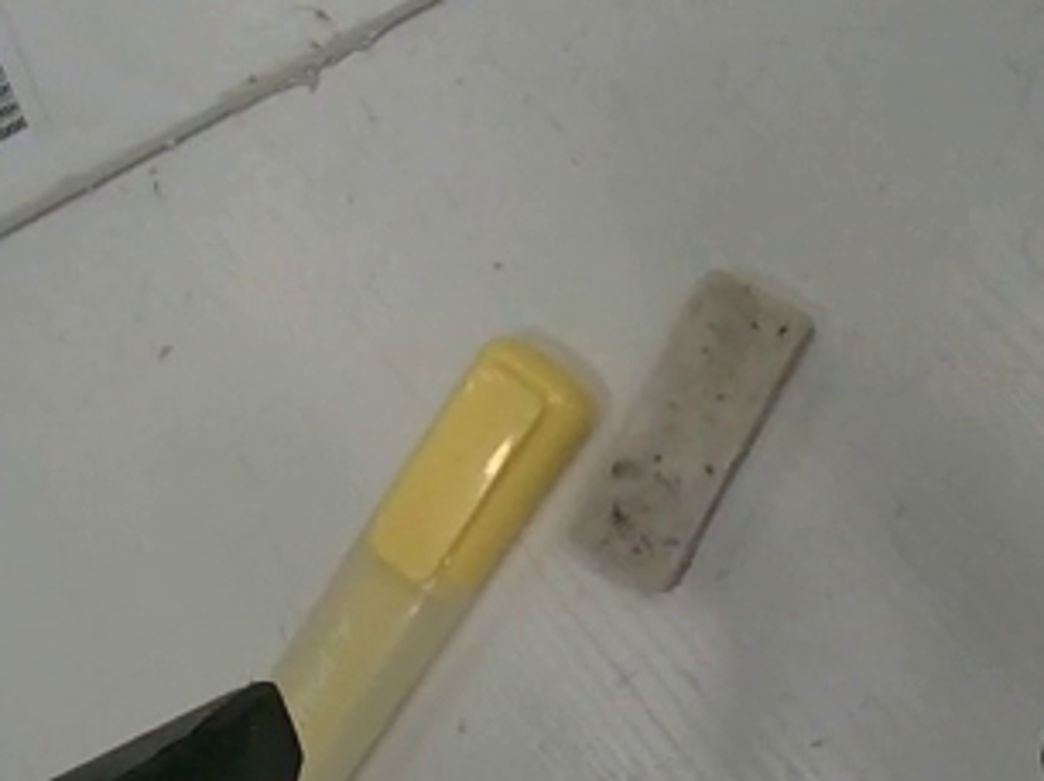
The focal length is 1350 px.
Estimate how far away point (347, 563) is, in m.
0.246
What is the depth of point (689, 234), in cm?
24.0
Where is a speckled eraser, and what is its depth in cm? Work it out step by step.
Location: (734, 351)
Endpoints: (612, 574), (763, 293)
Apparent size = sqrt((763 - 612)^2 + (574 - 293)^2) = 319 px
True size ≈ 5.5 cm
Depth = focal length * true size / apparent size = 1350 * 5.5 / 319 = 23.3 cm
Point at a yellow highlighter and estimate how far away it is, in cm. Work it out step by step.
Location: (498, 447)
Endpoints: (345, 561), (450, 631)
Apparent size = sqrt((450 - 345)^2 + (631 - 561)^2) = 126 px
True size ≈ 2.3 cm
Depth = focal length * true size / apparent size = 1350 * 2.3 / 126 = 24.6 cm
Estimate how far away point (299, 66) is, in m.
0.252
